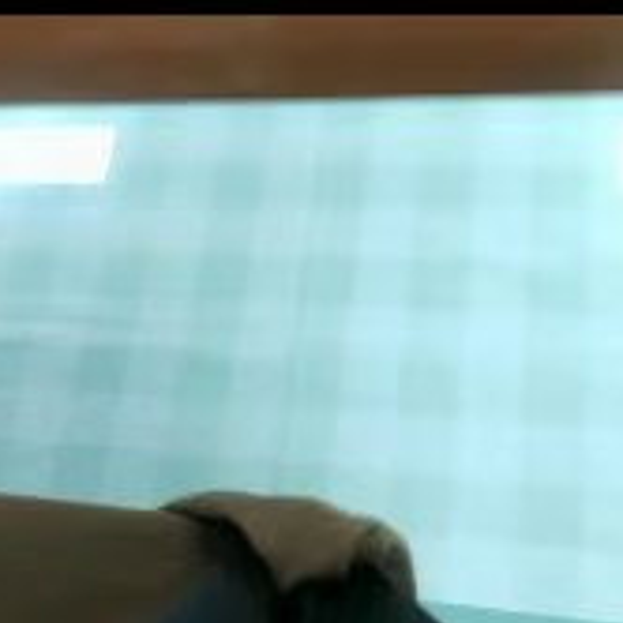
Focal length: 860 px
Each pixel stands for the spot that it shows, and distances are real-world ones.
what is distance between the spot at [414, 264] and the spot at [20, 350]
A straight line from the spot at [414, 264] to the spot at [20, 350] would be 297 millimetres long.
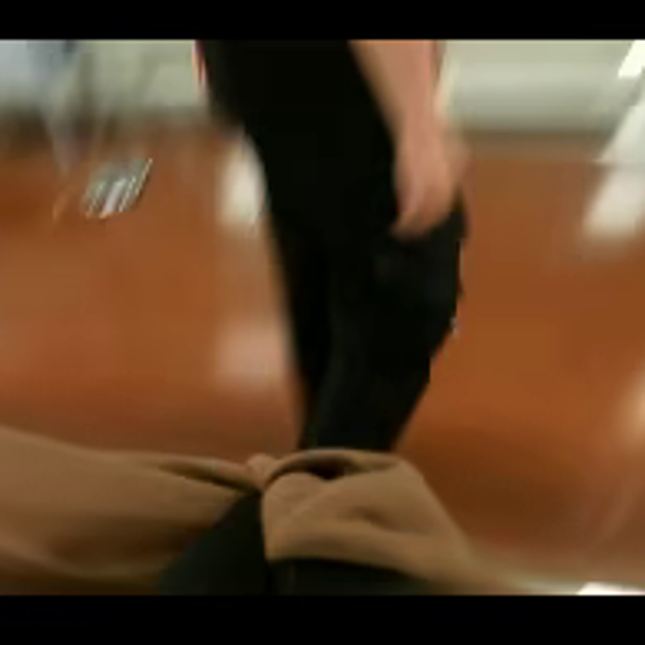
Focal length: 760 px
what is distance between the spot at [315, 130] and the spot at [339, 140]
A straight line from the spot at [315, 130] to the spot at [339, 140] would be 11 millimetres long.
